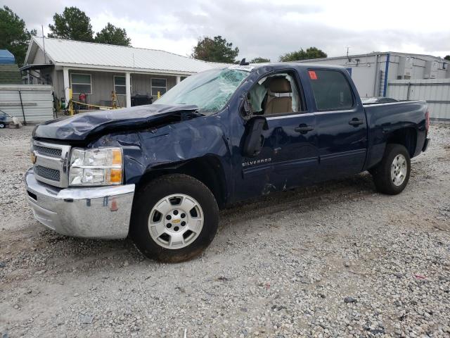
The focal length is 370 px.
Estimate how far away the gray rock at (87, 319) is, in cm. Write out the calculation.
Edges: (79, 318), (93, 318)
Physical size ≈ 10.1 cm
Size in the image = 93 - 79 = 14 px
Distance from the camera = focal length * physical size / size in the image = 370 * 10.1 / 14 = 266.9 cm
